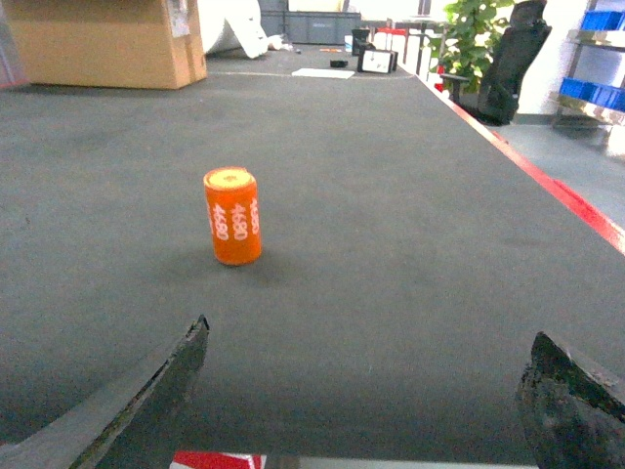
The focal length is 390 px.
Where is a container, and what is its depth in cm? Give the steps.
Pixel: (230, 190)
Endpoints: (228, 168), (240, 263)
Apparent span = √((240 - 228)² + (263 - 168)²) = 96 px
Actual span ≈ 8.9 cm
Distance = focal length × actual span / apparent span = 390 × 8.9 / 96 = 36.2 cm
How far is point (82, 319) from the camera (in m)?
0.306
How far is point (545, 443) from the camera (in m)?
0.085
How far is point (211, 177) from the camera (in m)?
0.347
